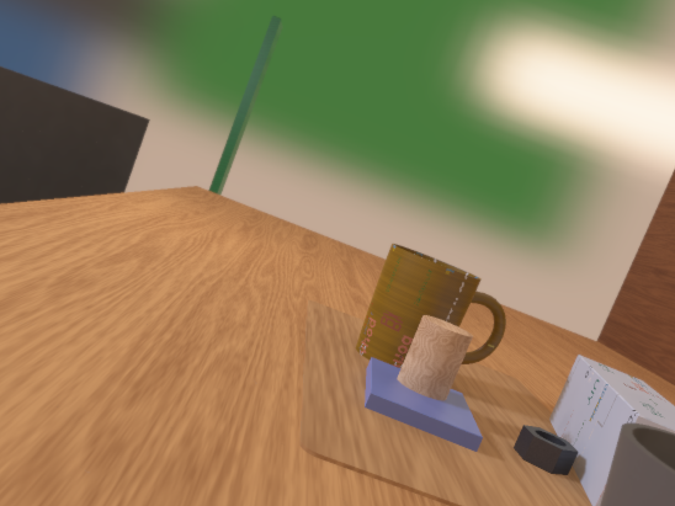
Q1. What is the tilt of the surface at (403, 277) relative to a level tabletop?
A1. 88 degrees.

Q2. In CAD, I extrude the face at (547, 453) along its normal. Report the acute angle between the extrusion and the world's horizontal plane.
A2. 0 degrees.

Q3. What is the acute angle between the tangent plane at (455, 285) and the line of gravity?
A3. 1 degree.

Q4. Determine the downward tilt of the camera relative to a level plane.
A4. 5 degrees.

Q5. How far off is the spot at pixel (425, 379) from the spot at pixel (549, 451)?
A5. 8.8cm.

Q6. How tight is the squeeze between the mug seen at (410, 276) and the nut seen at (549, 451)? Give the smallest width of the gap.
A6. 10.5cm.

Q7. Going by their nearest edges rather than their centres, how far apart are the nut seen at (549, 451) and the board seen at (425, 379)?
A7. 3.2cm.

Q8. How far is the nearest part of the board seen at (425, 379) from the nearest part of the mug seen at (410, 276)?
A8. 2.4cm.

